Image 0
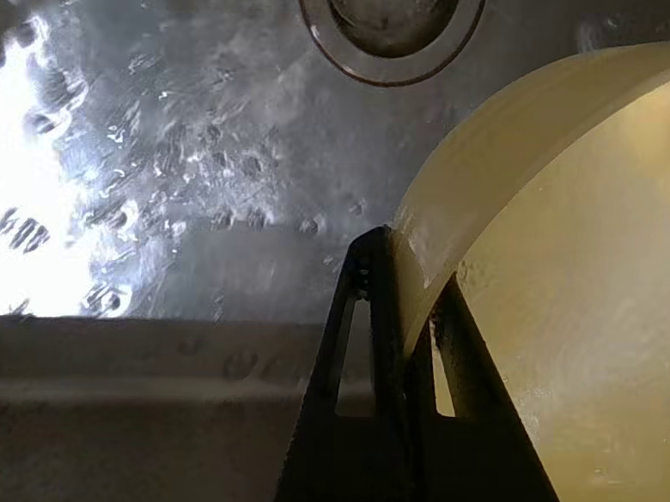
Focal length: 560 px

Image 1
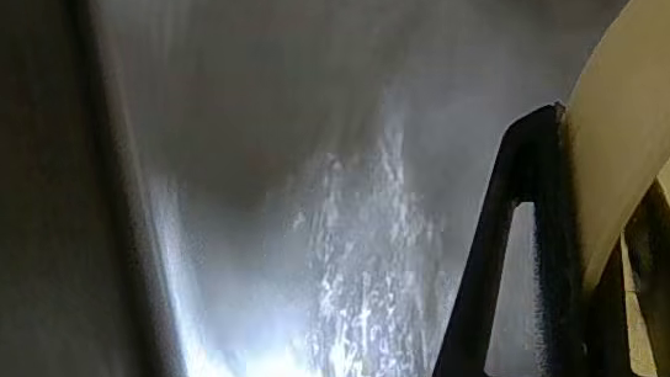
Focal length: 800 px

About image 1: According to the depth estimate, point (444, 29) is 39.6 cm from the camera.
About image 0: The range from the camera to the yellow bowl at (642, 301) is 16.8 cm.
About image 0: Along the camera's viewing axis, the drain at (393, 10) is 32.3 cm out.
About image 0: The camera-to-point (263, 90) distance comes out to 31.4 cm.
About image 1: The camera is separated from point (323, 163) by 39.4 cm.
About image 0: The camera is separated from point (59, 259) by 30.6 cm.
